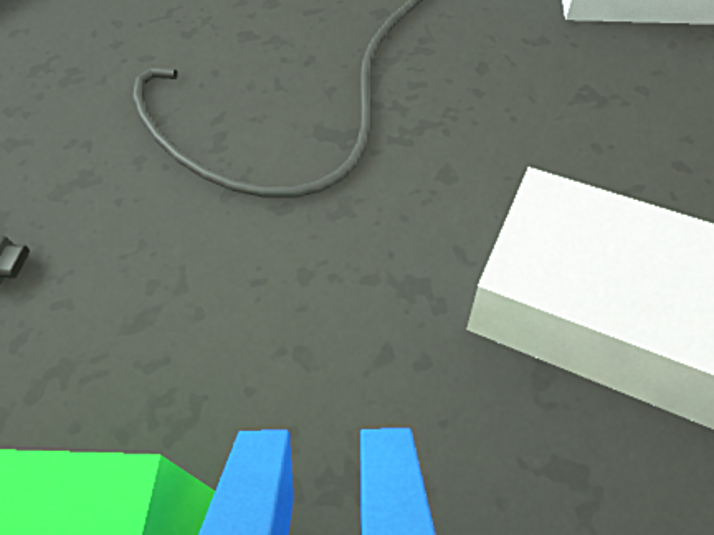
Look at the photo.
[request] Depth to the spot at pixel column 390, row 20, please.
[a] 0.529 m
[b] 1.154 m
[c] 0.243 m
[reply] c
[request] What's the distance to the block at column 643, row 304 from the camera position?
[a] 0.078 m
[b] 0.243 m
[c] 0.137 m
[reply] c
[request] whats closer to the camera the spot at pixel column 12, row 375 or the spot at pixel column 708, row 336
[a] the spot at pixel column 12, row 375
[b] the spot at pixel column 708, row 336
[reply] b
